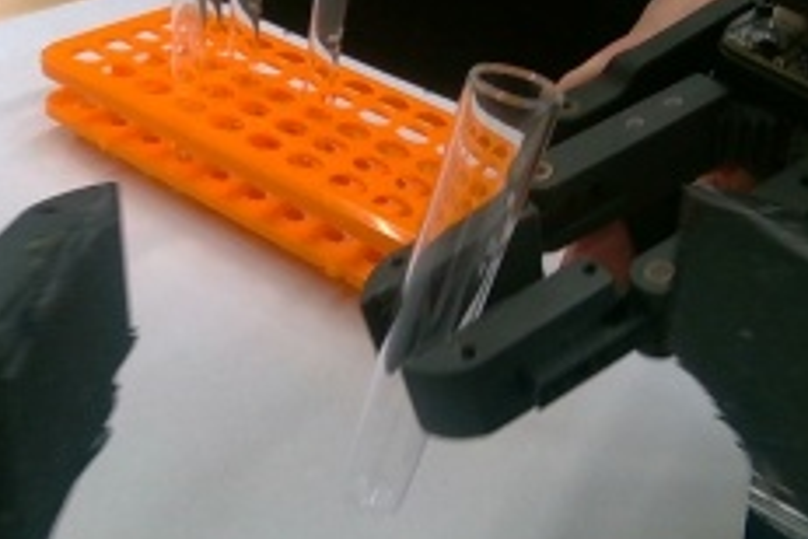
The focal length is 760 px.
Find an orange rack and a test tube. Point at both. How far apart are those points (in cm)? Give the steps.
Orange rack: at (309, 159), depth ≈ 34.8 cm
Test tube: at (508, 96), depth ≈ 11.7 cm
Difference across the image ≈ 3.6 cm
Depth difference = 34.8 - 11.7 = 23.1 cm
Distance = √(difference across the image² + depth difference²) = √(3.6² + 23.1²) = 23.4 cm
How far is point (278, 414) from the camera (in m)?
0.284
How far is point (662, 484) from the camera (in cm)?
28.9
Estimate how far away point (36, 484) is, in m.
0.076
